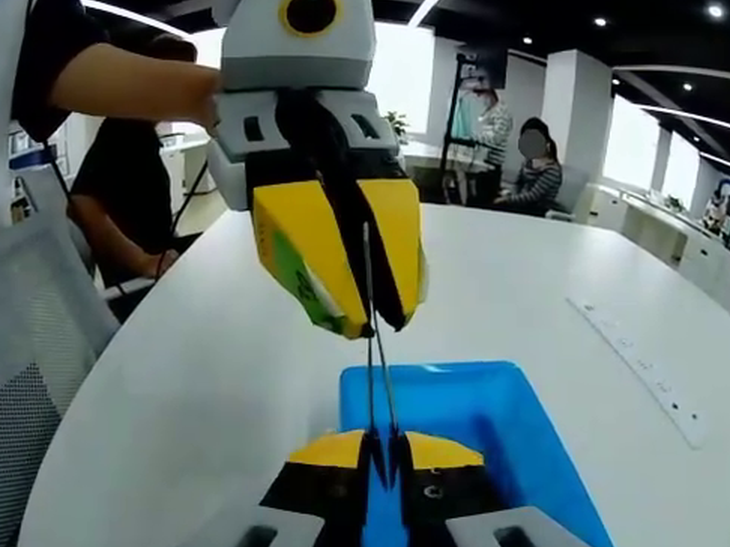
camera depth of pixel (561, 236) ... 0.675 m
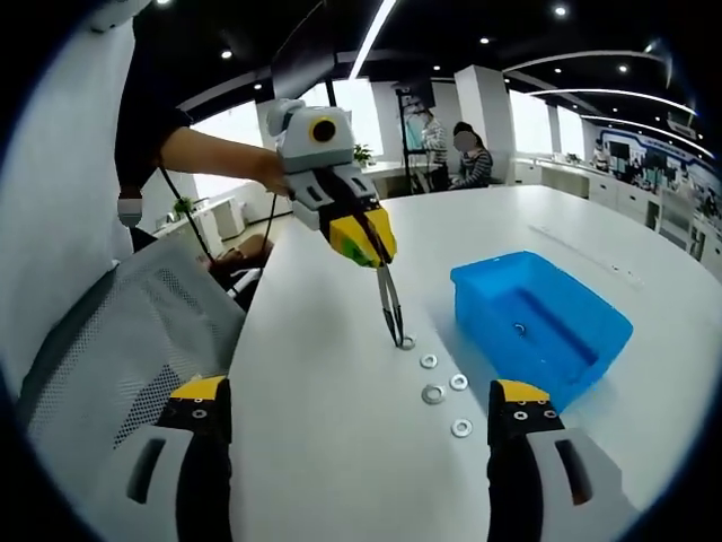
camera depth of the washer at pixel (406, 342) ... 0.221 m
